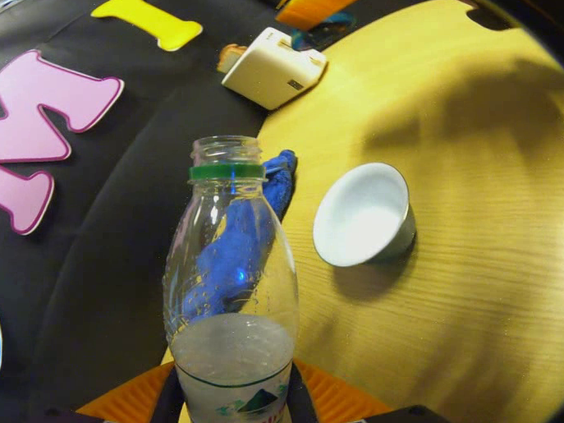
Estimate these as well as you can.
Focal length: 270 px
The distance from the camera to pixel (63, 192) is 29 centimeters.
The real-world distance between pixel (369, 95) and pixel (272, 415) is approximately 39 centimeters.
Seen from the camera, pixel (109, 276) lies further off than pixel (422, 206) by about 16 centimeters.
